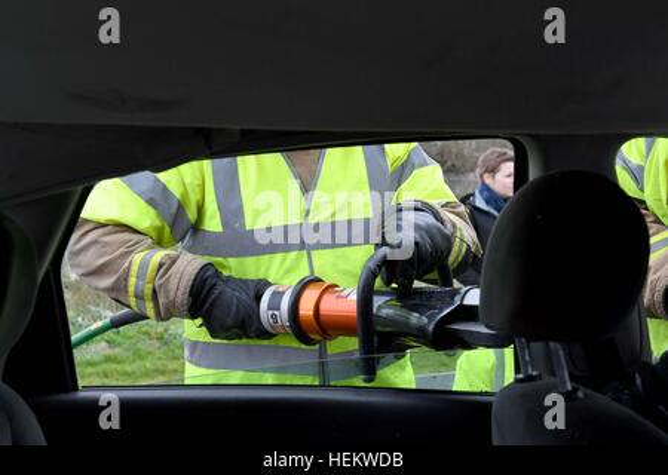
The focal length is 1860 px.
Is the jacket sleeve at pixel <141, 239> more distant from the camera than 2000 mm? yes
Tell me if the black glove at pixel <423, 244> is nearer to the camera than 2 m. no
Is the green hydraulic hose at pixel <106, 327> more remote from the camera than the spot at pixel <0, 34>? yes
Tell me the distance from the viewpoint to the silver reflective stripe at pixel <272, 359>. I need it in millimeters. The silver reflective stripe at pixel <272, 359> sits about 3610 mm away.
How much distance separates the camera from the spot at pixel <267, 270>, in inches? The camera is 144.3 in from the spot at pixel <267, 270>.
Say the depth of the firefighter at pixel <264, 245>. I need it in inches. The camera is 145.0 in from the firefighter at pixel <264, 245>.
